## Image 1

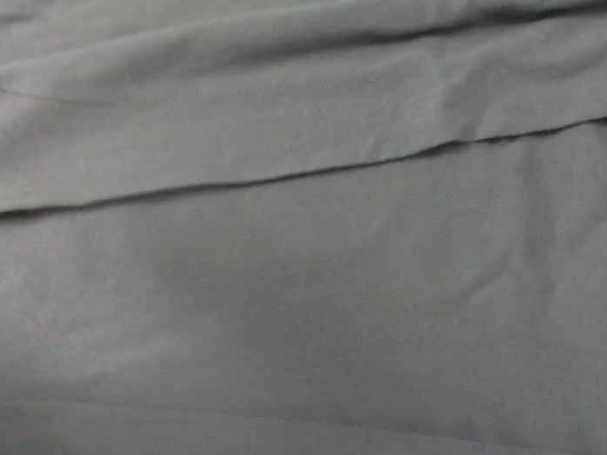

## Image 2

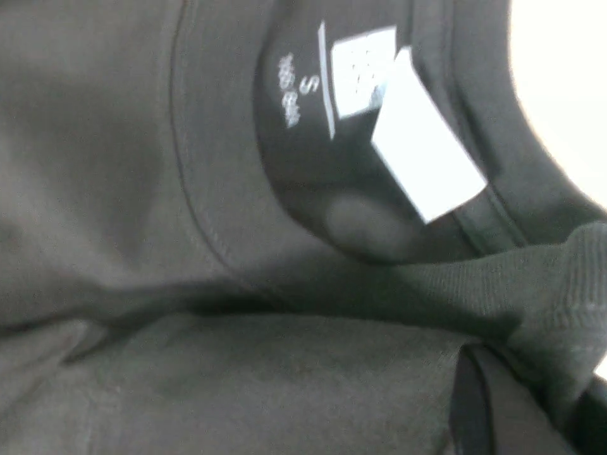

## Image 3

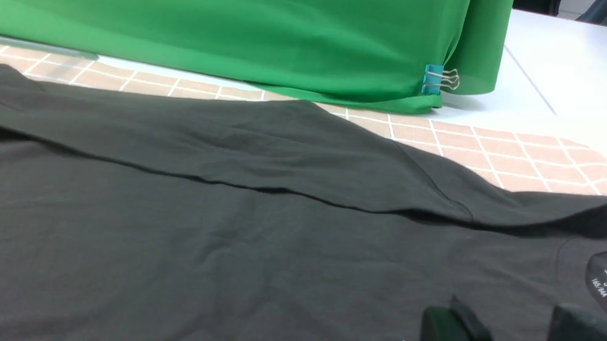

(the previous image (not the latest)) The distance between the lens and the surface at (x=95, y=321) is 157 mm.
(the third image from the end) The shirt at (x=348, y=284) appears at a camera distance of 322 mm.
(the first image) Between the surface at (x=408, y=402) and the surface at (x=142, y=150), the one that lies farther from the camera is the surface at (x=142, y=150).
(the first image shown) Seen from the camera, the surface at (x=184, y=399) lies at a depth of 324 mm.
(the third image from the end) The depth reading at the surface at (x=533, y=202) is 315 mm.
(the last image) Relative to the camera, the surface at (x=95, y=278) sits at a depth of 322 mm.
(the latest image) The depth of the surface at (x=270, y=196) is 422 mm.
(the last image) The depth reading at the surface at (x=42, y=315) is 294 mm.
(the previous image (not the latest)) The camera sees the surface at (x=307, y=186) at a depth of 169 mm.
